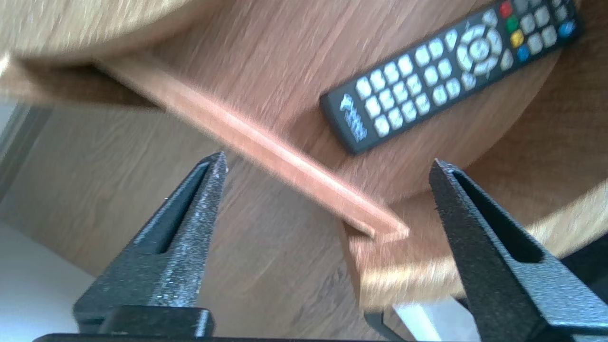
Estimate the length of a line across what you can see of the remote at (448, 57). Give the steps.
Actual size: about 4.8 cm
Endpoints: (435, 33), (468, 95)
Size in the image = sqrt((468 - 435)^2 + (95 - 33)^2) = 70 px
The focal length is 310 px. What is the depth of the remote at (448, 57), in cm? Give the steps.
Distance from the camera = focal length * actual size / size in the image = 310 * 4.8 / 70 = 21.3 cm
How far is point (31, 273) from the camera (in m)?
0.692
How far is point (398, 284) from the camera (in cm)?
14.7
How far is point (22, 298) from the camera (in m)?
0.646
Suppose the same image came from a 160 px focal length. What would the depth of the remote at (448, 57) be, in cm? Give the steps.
Distance from the camera = focal length * actual size / size in the image = 160 * 4.8 / 70 = 11.0 cm
